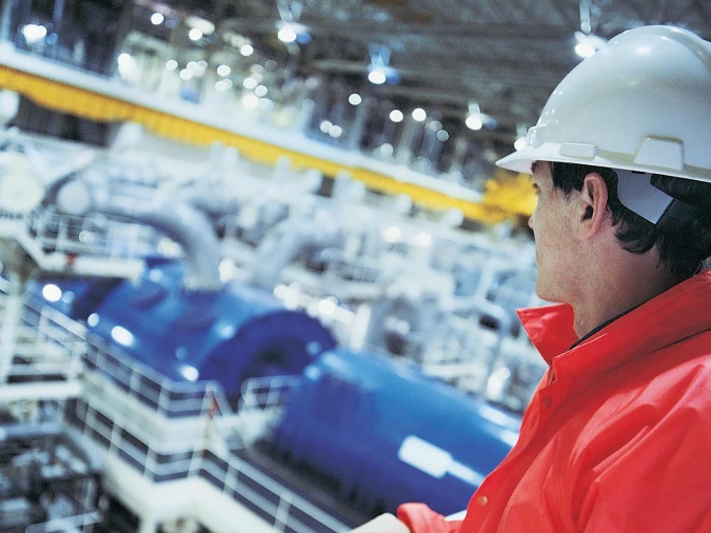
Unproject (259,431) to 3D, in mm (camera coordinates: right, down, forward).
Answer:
(-1163, 1996, 7400)

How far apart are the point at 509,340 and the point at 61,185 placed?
726 centimetres

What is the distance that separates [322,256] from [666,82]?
10.7m

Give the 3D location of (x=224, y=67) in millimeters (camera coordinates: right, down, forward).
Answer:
(-3660, -5558, 17068)

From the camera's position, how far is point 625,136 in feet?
3.91

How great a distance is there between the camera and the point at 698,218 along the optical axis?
46.8 inches

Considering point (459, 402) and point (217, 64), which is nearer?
point (459, 402)

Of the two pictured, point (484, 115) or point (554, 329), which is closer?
point (554, 329)

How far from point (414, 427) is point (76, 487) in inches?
143

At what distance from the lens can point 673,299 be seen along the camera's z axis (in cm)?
108

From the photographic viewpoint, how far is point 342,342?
1150 cm

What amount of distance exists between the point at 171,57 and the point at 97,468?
399 inches

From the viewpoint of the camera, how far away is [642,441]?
880 mm

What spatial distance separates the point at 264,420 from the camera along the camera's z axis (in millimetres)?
7434

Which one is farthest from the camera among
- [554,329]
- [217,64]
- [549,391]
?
[217,64]

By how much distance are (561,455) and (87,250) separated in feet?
23.4

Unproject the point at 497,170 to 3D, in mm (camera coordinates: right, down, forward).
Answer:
(6050, -4112, 26487)

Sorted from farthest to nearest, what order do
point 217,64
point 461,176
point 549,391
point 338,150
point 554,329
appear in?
point 461,176, point 338,150, point 217,64, point 554,329, point 549,391

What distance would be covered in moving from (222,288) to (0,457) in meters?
3.27

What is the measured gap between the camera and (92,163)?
677 cm

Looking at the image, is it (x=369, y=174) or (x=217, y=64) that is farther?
(x=369, y=174)

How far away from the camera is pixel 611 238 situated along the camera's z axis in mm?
1206

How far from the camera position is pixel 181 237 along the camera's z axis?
783 cm
